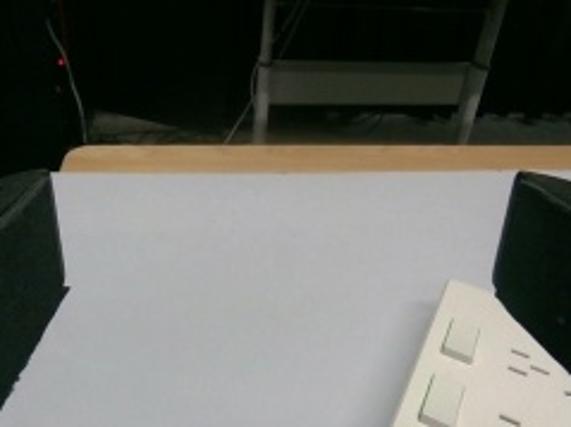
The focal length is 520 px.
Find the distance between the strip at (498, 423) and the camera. approx. 224 mm
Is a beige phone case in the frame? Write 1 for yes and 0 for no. 0
